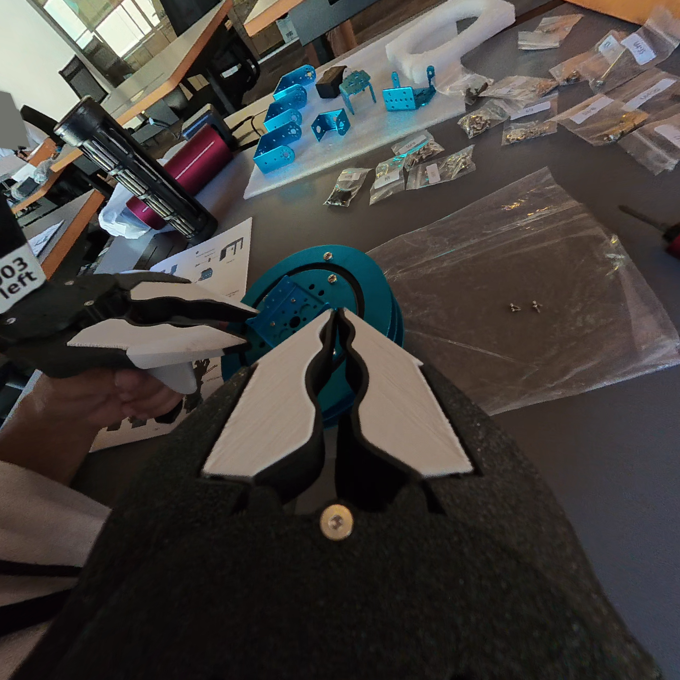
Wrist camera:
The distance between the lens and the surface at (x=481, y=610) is 0.042 m.
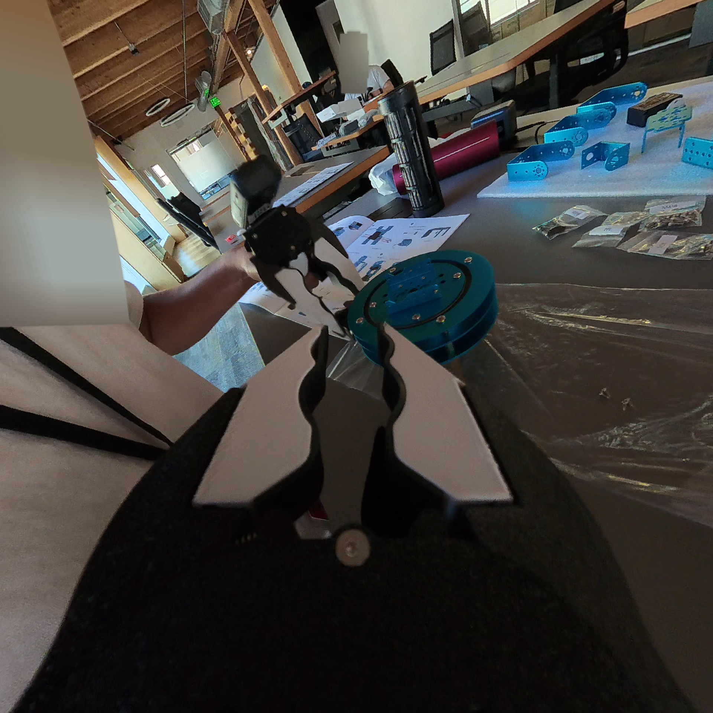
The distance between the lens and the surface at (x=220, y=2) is 4.644 m.
